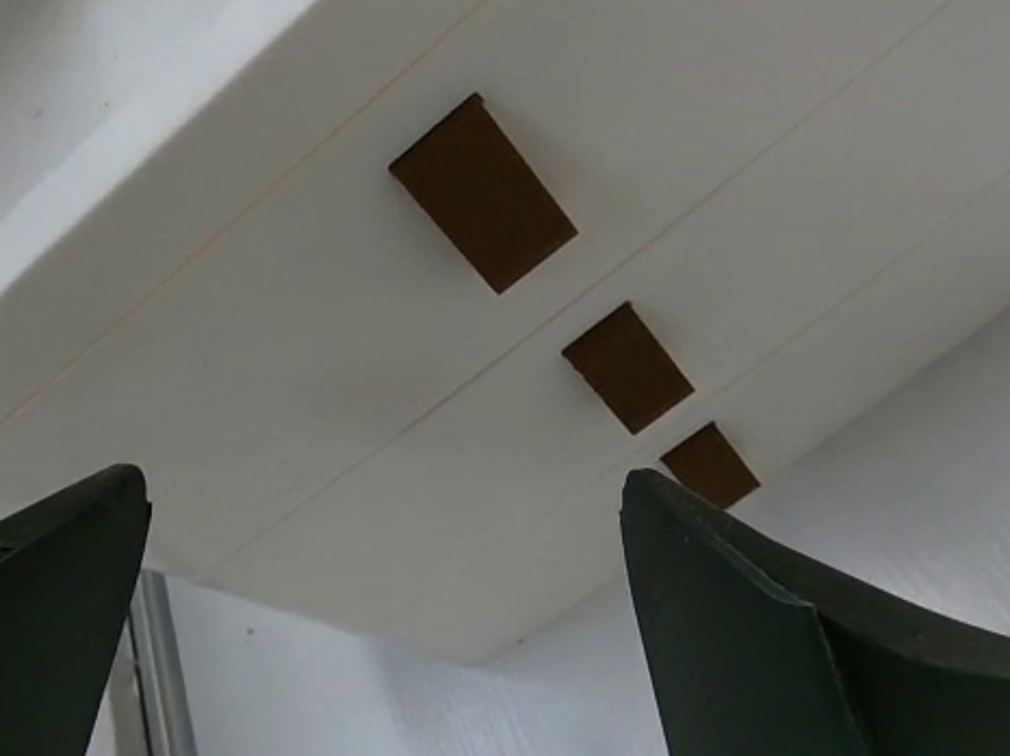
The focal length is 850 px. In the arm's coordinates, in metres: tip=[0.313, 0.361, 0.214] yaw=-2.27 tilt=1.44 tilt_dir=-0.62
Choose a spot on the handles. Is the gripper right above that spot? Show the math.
Handles: at (484, 191)
Spot straight below the gripper: (692, 685)
Gap right in the image ≈ 0.028 m (measured parallel to the ground, though from here the point appears left of the landing spot)
Gap up in the image ≈ 0.048 m
Image right, in the arm's axes = (cos(yaw), sin(yaw)) = (cos(-2.27), sin(-2.27)) = (-0.644, -0.765)
Image up, in the arm's axes = (-sin(yaw), cos(yaw)) = (0.765, -0.644)
Move = gap right * image right + gap up * image up = 0.028 * (-0.644, -0.765) + 0.048 * (0.765, -0.644) = (0.019, -0.052) m
New position = tip + move = (0.313, 0.361) + (0.019, -0.052) = (0.332, 0.309) m
Length of the move = sqrt(0.019^2 + (-0.052)^2) = 0.055 m
Lined up (within 0.02 m)? 0.055 >= 0.02, so no
